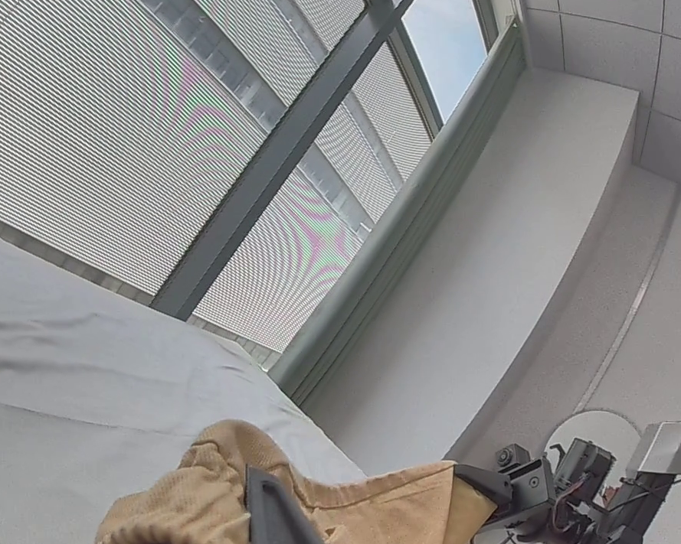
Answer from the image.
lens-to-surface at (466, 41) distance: 2.34 m.
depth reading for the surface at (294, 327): 2.08 m.
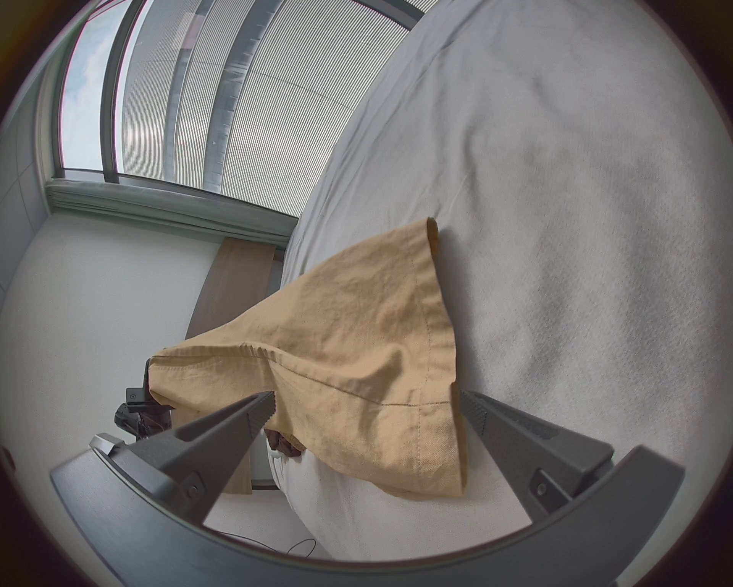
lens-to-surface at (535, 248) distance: 0.09 m.
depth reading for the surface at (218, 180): 1.01 m.
